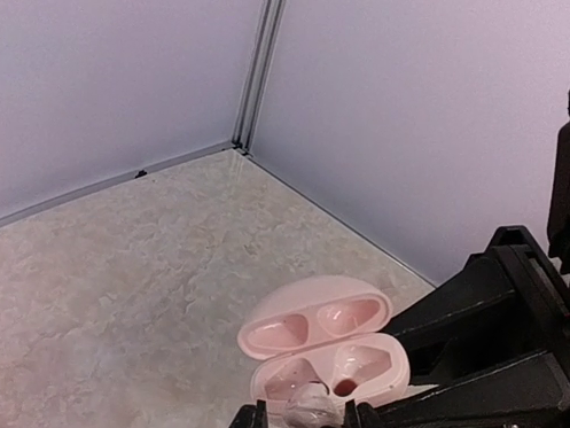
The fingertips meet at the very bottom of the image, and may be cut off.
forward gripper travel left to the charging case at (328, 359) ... 22 mm
